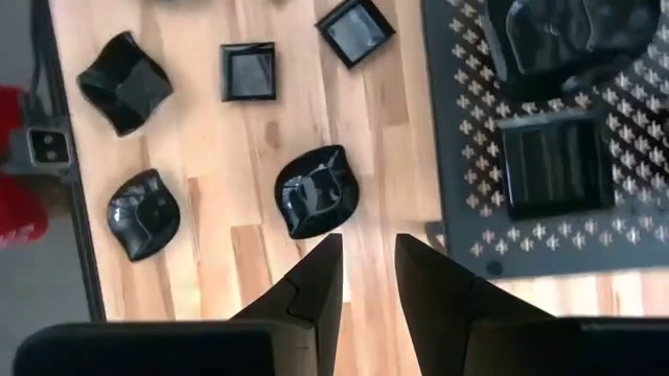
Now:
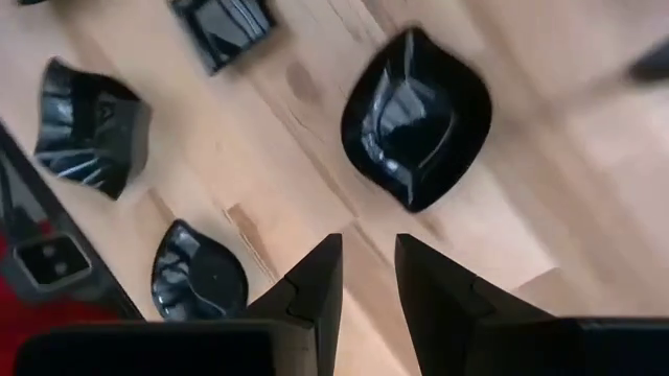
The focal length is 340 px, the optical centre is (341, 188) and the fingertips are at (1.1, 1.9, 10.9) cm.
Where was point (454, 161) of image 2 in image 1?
[324, 224]
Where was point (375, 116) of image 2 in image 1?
[298, 180]
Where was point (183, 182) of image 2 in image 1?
[168, 143]
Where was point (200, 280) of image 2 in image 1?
[143, 209]
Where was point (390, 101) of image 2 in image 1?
[310, 177]
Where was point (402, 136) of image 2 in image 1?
[306, 197]
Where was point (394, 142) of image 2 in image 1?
[300, 198]
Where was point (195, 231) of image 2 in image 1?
[161, 180]
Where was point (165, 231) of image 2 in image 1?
[141, 170]
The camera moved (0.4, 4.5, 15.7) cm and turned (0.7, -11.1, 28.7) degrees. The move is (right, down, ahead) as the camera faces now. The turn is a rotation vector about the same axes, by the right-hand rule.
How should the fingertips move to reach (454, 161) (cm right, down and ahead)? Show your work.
In image 1: (324, 224)
Lens distortion: small
Without the rotation = (324, 224) rotated by (-0.7, 11.1, -28.7) degrees = (408, 216)
Disparity in y = 216 − 161 = 55 px
Pixels from centre = 216 − 188 = 28 px
Depth = (focal length × move down − pixels from centre × move ahead) ÷ disparity = (340 × 4.5 − 28 × 15.7) ÷ 55 = (1530 − 439.6) ÷ 55 = 1090.4 ÷ 55 = 19.8 cm
Right of the camera = (x − centre x) × depth ÷ focal length = (454 − 341) × 19.8 ÷ 340 = 6.6 cm
Down from the camera = (y − centre y) × depth ÷ focal length = (161 − 188) × 19.8 ÷ 340 = -1.6 cm
Offset = (right, down, depth) − fingertips = (6.6, -1.6, 19.8) − (1.1, 1.9, 10.9) = (5.5, -3.5, 8.9) cm
Would closing now pinch that exact spot? no
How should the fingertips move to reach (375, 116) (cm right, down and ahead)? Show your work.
In image 1: (298, 180)
Lens distortion: small
Without the rotation = (298, 180) rotated by (-0.7, 11.1, -28.7) degrees = (364, 189)
Disparity in y = 189 − 116 = 73 px
Pixels from centre = 189 − 188 = 1 px
Depth = (focal length × move down − pixels from centre × move ahead) ÷ disparity = (340 × 4.5 − 1 × 15.7) ÷ 73 = (1530 − 15.7) ÷ 73 = 1514.3 ÷ 73 = 20.7 cm
Right of the camera = (x − centre x) × depth ÷ focal length = (375 − 341) × 20.7 ÷ 340 = 2.1 cm
Down from the camera = (y − centre y) × depth ÷ focal length = (116 − 188) × 20.7 ÷ 340 = -4.4 cm
Offset = (right, down, depth) − fingertips = (2.1, -4.4, 20.7) − (1.1, 1.9, 10.9) = (1.0, -6.3, 9.8) cm
Would closing now pinch that exact spot? no
